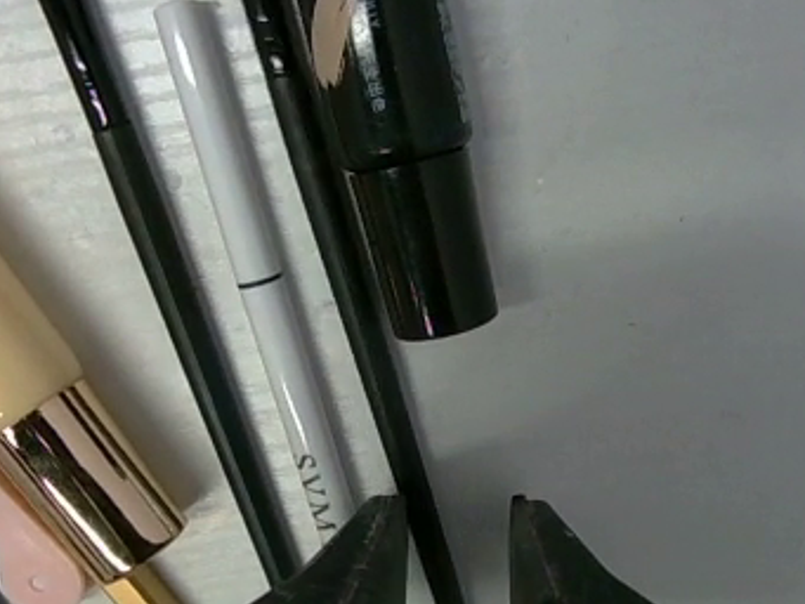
> What's the depth to the white pencil at (187, 24) (centimetres)? Roughly is fine. Don't use digits.
Thirteen centimetres.
> Estimate, in the real 3D scene, the distance from the white pencil at (187, 24) to the gold cap at (67, 456). Use centimetres. Roughly is fine. Don't use digits.
Six centimetres.
